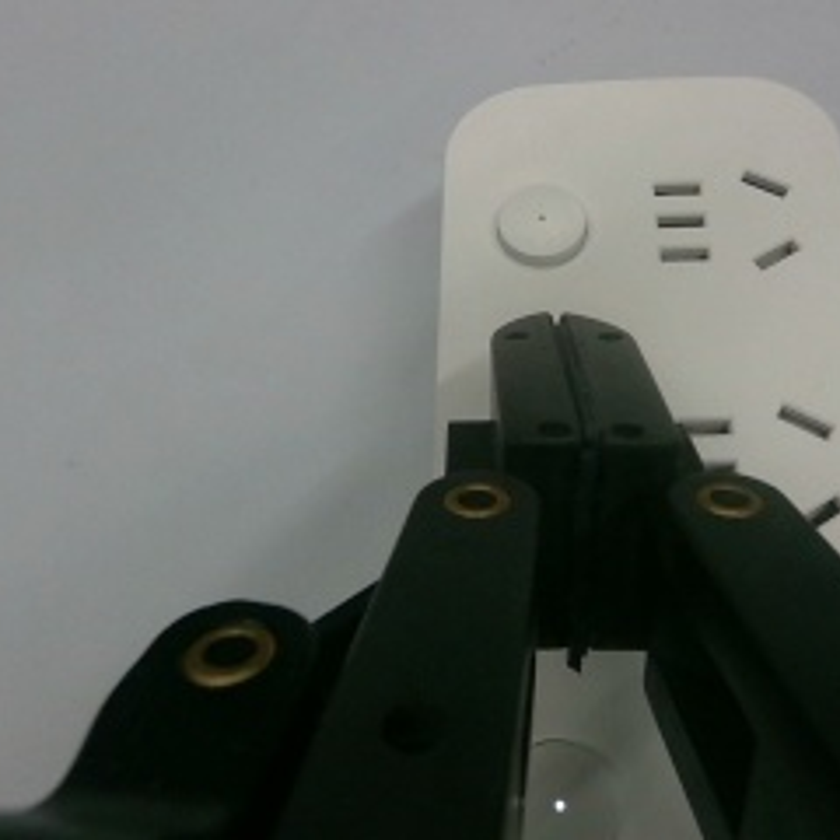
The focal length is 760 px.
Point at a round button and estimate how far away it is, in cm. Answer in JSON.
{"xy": [544, 225], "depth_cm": 12.6}
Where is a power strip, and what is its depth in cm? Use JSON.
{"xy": [831, 330], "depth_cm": 11.7}
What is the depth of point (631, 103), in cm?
13.6
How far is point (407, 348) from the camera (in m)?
0.152
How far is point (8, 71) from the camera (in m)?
0.194
